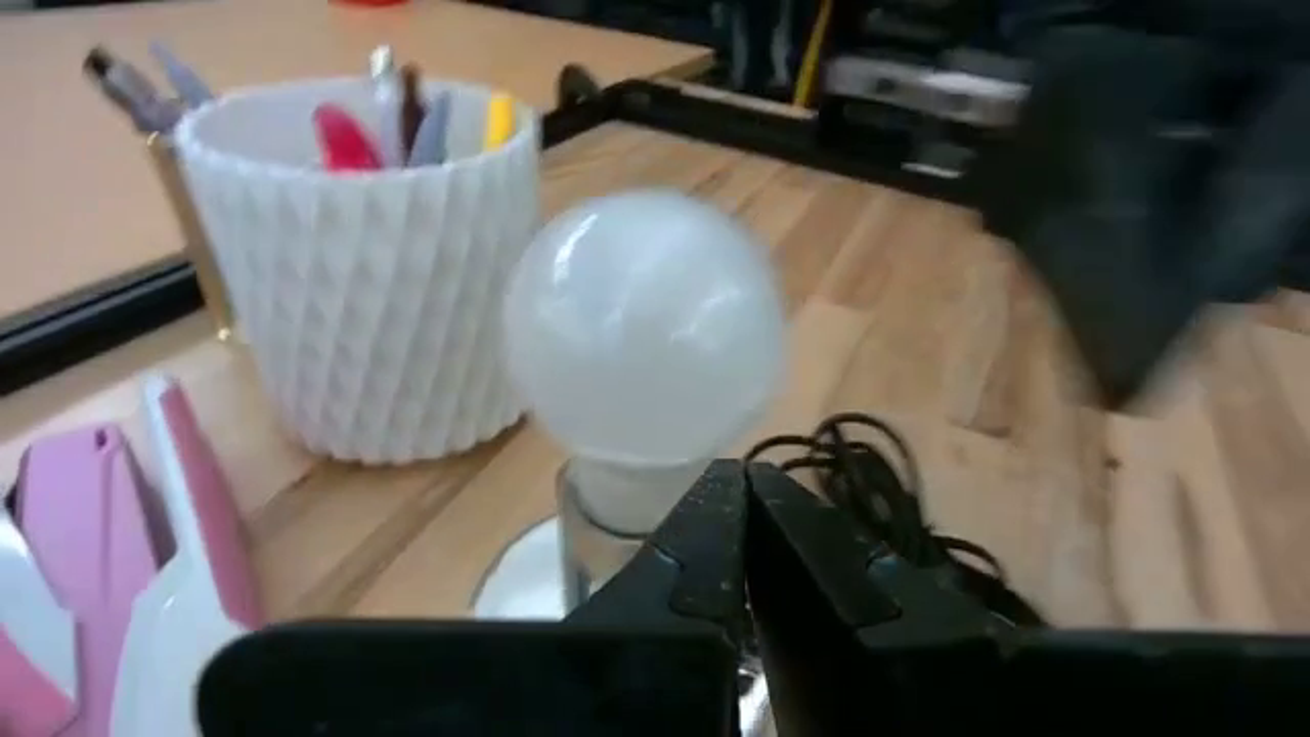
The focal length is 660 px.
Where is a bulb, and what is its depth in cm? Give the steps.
Pixel: (643, 306)
Opposite edges: (533, 244), (736, 435)
Span in the image = sqrt((736 - 533)**2 + (435 - 244)**2) = 279 px
Actual span ~ 5.3 cm
Depth = focal length * actual span / span in the image = 660 * 5.3 / 279 = 12.5 cm
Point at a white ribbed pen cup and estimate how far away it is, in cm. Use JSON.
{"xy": [365, 254], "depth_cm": 20.7}
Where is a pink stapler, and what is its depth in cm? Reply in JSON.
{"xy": [125, 566], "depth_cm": 18.8}
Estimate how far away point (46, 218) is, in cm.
41.5
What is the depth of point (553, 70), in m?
0.81
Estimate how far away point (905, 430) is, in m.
0.31
